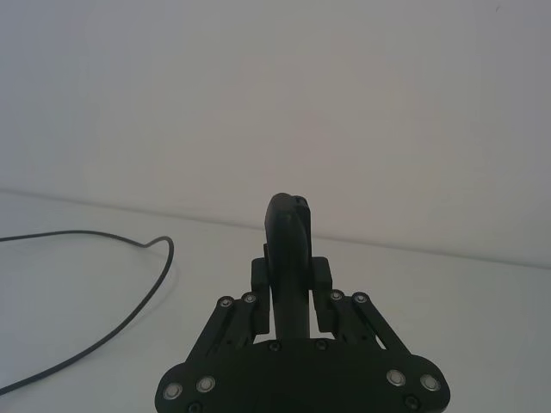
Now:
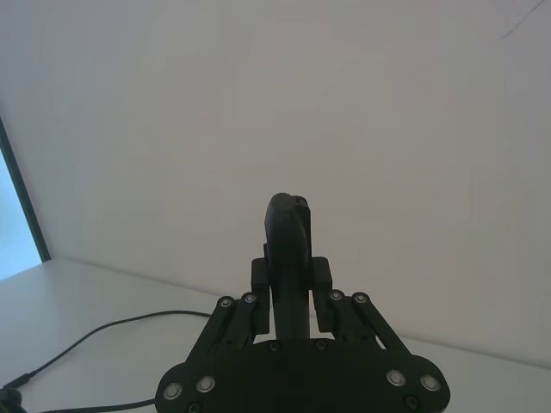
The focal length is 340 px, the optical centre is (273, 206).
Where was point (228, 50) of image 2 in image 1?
out of view
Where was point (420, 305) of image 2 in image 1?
[340, 209]
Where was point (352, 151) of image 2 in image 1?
[292, 48]
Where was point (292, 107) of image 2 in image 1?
out of view
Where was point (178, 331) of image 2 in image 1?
[92, 239]
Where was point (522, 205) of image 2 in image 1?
[436, 110]
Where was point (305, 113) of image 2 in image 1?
[247, 0]
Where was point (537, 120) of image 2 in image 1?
[459, 28]
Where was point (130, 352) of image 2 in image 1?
[34, 259]
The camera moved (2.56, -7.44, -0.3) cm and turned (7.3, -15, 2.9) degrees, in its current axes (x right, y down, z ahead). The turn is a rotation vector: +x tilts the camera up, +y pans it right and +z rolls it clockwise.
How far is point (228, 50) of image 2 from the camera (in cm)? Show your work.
Match in image 1: out of view, so can't triangulate
Estimated depth ≈ 44.2 cm
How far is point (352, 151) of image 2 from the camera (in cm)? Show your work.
Match in image 1: (292, 48)
Lens distortion: small
With the camera's turn undone = (292, 48) rotated by (-7.3, 15, -2.9) degrees = (374, 89)
Disparity in y = 89 − 151 = -62 px
Pixels from centre = 89 − 206 = -117 px
Depth = (focal length × move down − pixels from centre × move ahead) ÷ disparity = (340 × (-7.44) − (-117) × (-0.3)) ÷ (-62) = (-2529.6 − 35.1) ÷ (-62) = -2564.7 ÷ (-62) = 41.4 cm
